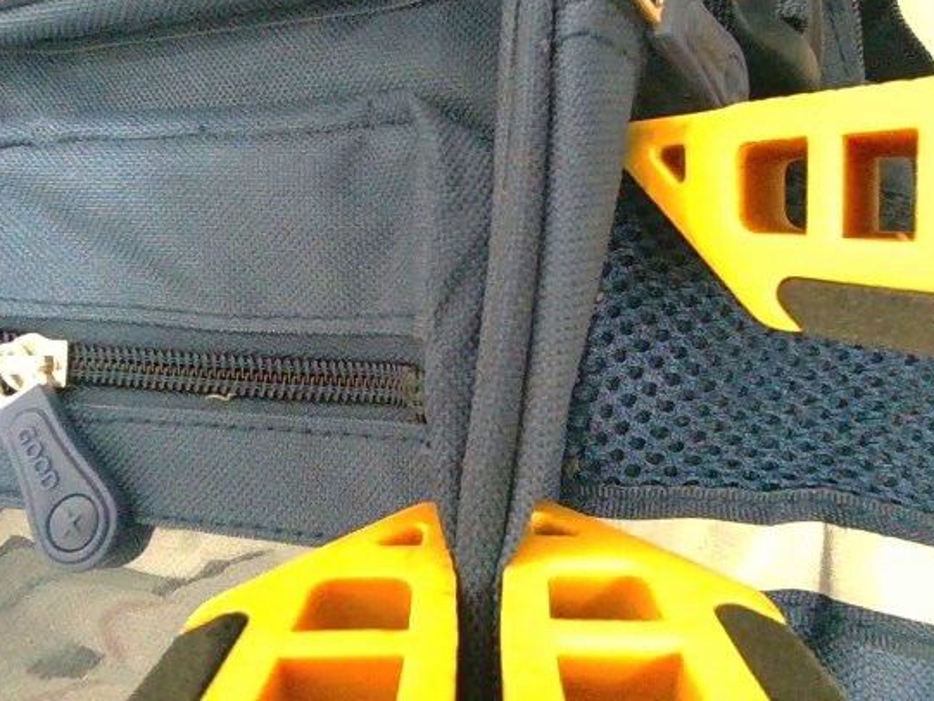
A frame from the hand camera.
Say whether the arm needs to shift left or right to align with the metal zip slider at pixel (71, 498).
=> left
tcp to the metal zip slider at pixel (71, 498) along the approach axis, how far
(in millimeters) No need to be exact. Just the number.
=> 8
